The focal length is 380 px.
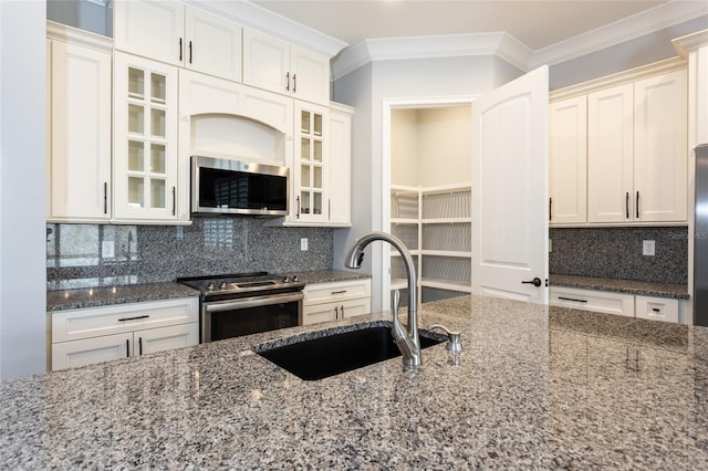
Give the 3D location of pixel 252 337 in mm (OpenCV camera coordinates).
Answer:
(-306, 309, 1138)

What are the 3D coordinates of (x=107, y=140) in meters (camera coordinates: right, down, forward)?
(-1.42, -0.54, 2.17)

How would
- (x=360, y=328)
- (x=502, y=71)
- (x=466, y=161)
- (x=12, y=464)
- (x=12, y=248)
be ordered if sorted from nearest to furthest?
(x=12, y=464) < (x=360, y=328) < (x=12, y=248) < (x=502, y=71) < (x=466, y=161)

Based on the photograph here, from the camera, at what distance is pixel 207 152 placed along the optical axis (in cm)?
267

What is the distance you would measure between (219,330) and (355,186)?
1698mm

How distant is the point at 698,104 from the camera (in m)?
2.18

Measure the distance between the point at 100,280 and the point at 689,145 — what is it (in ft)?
12.1

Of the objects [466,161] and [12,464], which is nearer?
[12,464]

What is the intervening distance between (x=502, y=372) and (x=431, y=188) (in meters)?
3.24

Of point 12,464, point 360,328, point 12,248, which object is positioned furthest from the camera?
point 12,248

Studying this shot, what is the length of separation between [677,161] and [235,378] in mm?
2952

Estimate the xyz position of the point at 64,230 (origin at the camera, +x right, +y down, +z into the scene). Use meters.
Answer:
(-1.75, -0.03, 2.28)

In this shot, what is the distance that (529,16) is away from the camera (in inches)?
107

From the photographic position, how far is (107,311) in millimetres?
1950

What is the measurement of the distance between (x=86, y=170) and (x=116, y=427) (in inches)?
78.7

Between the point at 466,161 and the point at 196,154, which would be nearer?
the point at 196,154

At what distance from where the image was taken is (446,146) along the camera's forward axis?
407 centimetres

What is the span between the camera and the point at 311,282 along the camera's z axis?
2.75 meters

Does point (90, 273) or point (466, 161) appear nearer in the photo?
point (90, 273)

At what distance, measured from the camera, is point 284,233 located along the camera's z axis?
10.6 feet

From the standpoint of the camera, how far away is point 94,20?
2428mm

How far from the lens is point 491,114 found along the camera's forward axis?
8.95ft

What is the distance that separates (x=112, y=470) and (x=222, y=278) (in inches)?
93.3
